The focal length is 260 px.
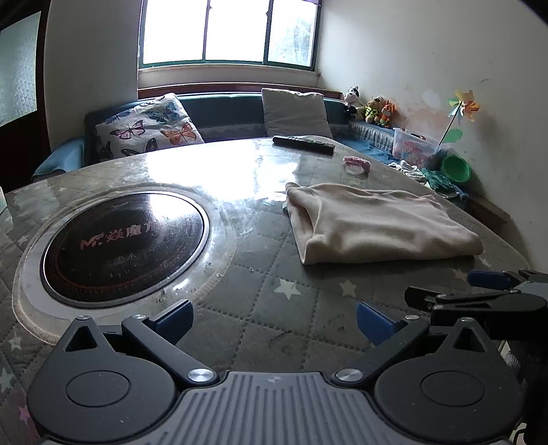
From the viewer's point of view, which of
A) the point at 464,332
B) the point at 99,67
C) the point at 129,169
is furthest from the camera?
the point at 99,67

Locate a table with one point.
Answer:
(260, 294)

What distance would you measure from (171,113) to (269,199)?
150.8 centimetres

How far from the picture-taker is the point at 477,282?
203 millimetres

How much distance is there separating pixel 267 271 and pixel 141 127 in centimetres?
155.9

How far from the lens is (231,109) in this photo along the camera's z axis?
1817mm

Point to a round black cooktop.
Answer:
(123, 240)

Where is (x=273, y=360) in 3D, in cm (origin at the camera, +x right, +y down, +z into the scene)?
(-0.2, 8.9, 17.1)

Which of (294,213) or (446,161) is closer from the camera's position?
(294,213)

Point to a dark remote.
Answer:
(303, 144)

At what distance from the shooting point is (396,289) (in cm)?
24.1

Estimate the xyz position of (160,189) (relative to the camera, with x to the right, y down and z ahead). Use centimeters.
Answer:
(-19.1, -8.5, 38.6)

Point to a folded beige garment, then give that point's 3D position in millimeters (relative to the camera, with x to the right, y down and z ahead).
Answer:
(377, 226), at (123, -17, 290)

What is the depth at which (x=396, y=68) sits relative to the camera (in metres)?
1.769

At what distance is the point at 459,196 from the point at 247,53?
261.8cm

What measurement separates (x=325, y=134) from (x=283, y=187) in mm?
1911

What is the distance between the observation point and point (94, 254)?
0.246 meters

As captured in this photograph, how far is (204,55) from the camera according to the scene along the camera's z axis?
7.052 feet

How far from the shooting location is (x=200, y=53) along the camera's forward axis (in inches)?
83.62

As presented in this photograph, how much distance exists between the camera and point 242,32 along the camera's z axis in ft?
7.034

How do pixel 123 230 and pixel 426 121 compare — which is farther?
pixel 426 121
